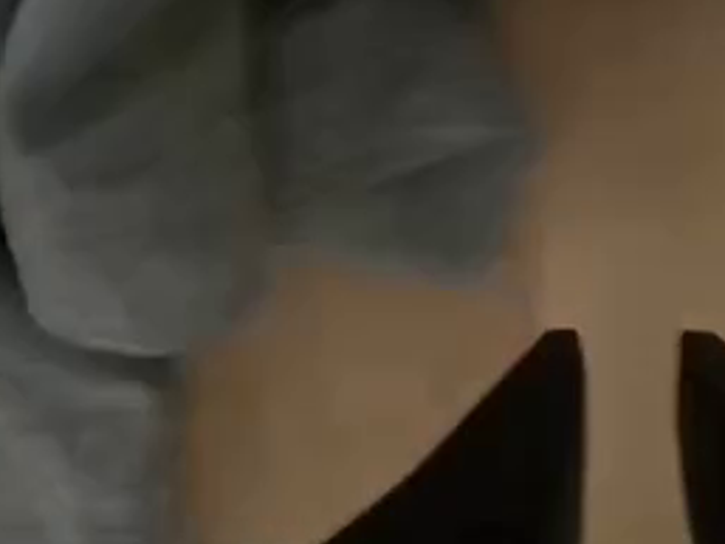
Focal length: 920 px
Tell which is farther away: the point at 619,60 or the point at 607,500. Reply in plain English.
The point at 607,500.
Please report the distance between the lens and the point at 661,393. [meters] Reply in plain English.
Somewhere near 0.171 m.
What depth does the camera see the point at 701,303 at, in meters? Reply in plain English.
Around 0.164 m.
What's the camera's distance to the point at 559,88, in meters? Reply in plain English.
Roughly 0.151 m from the viewpoint.
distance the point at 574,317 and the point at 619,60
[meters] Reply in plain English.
Somewhere around 0.048 m.
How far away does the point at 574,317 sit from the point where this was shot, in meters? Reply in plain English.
That's 0.166 m.
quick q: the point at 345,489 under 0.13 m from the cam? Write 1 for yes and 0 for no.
0
